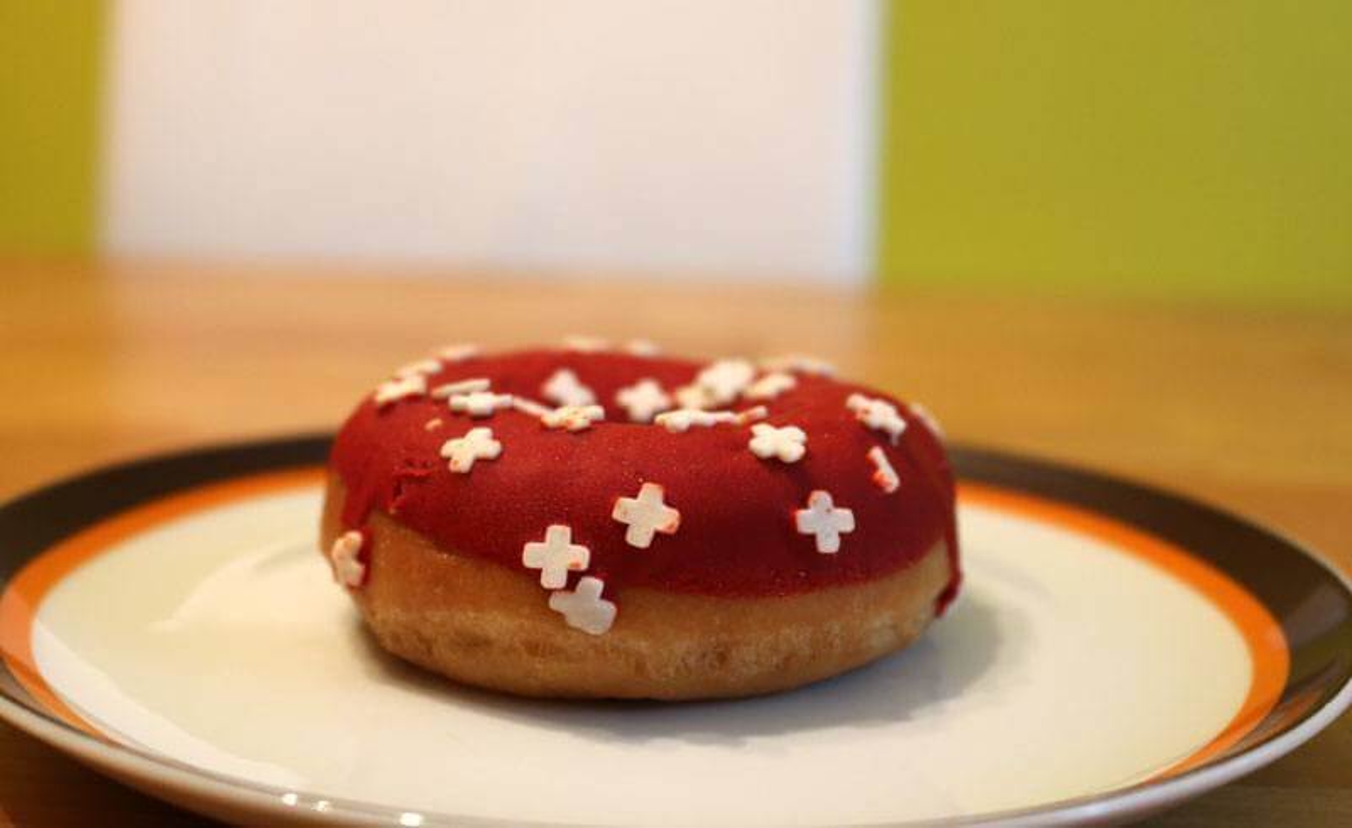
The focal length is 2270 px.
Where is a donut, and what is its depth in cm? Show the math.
Location: (639, 522)
Edge pixels: (325, 512), (954, 533)
Size in pixels = √((954 − 325)² + (533 − 512)²) = 629 px
Real size ≈ 8.8 cm
Depth = focal length × real size / size in pixels = 2270 × 8.8 / 629 = 31.8 cm
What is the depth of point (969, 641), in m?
0.34
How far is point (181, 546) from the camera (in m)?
0.37
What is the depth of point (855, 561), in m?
0.32
